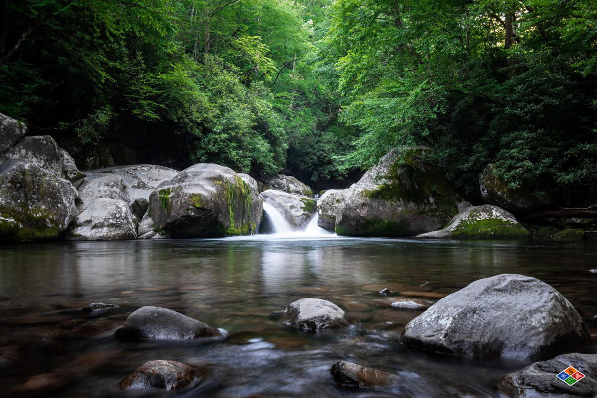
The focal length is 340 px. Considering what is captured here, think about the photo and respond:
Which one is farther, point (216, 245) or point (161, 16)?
point (161, 16)

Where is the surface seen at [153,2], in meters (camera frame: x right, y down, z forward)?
(-4.75, -6.42, 11.27)

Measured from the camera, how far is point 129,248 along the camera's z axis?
8.36 meters

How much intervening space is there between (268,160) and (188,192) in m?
11.6

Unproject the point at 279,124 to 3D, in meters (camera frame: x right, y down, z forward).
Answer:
(-1.34, -5.23, 24.12)

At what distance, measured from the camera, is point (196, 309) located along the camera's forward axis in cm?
294

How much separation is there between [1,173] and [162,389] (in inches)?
407

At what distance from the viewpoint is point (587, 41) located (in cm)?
951

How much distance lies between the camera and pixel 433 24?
1169 cm

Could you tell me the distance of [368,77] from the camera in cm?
1423

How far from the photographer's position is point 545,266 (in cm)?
513

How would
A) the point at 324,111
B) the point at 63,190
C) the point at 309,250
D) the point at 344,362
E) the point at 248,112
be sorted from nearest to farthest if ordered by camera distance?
the point at 344,362, the point at 309,250, the point at 63,190, the point at 248,112, the point at 324,111

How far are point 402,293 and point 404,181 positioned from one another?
32.0 feet

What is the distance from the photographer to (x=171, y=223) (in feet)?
38.0

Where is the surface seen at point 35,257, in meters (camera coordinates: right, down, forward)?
(-4.74, 1.06, 6.20)

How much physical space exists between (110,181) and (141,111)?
15.9 ft

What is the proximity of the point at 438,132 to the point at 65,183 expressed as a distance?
43.9ft

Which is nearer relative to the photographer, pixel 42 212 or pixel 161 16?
pixel 42 212

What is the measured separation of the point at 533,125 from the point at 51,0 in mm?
15250

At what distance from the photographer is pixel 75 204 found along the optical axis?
11.0 metres

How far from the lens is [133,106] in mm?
17000

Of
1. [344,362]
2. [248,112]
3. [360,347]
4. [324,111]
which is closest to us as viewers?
[344,362]
